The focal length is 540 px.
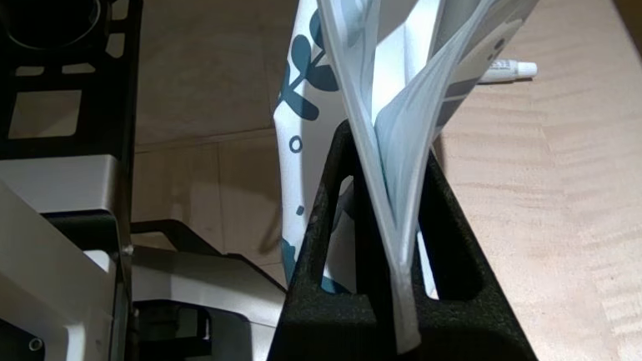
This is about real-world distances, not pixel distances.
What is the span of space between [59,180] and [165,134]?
2.486 ft

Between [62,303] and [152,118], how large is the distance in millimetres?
927

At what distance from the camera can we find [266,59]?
4.155 feet

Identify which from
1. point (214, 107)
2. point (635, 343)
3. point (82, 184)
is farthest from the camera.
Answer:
point (214, 107)

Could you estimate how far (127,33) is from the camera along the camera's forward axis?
20.92 inches

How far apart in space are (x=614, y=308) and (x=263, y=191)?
0.89 meters

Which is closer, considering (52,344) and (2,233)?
(2,233)

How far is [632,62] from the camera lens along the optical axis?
33.0 centimetres

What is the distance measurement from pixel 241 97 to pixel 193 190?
9.65 inches

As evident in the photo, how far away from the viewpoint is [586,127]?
0.31 metres

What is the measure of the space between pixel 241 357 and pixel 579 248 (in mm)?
566

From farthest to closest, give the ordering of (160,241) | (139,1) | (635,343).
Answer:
(160,241), (139,1), (635,343)

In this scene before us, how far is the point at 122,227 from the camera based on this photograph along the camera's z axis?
0.46 m

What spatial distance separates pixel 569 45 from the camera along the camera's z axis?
0.34 m

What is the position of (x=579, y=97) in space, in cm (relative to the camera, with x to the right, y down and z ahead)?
(15.6, -5.0, 31.9)

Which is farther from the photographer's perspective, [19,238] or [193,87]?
[193,87]

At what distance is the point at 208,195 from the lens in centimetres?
111.4

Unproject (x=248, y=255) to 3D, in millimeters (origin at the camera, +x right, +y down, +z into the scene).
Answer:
(-141, 144, 1052)

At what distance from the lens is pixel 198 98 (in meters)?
1.22

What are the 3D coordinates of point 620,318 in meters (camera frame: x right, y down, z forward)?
(0.145, 0.067, 0.260)

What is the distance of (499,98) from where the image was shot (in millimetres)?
319

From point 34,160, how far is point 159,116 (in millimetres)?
772

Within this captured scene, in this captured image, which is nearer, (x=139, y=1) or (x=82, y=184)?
(x=82, y=184)
